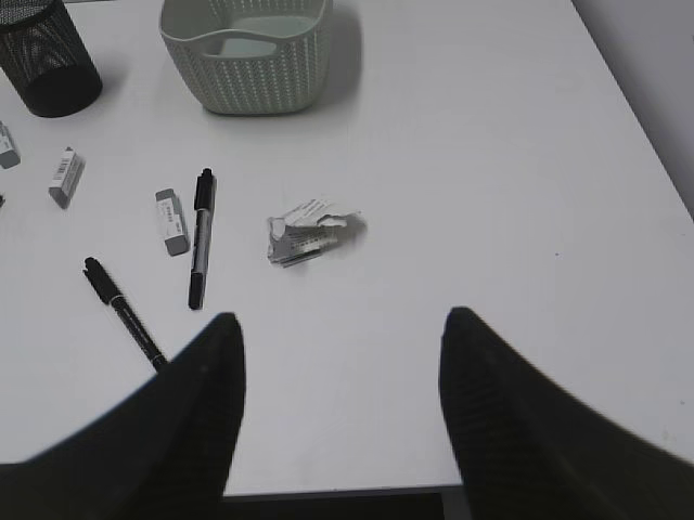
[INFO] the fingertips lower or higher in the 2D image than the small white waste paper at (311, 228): lower
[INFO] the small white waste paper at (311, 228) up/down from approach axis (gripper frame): down: 87 mm
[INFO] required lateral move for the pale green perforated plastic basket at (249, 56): left
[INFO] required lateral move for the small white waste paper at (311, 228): left
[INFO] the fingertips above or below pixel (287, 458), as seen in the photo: above
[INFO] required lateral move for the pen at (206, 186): left
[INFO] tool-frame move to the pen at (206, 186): left: 111 mm; down: 73 mm; forward: 334 mm
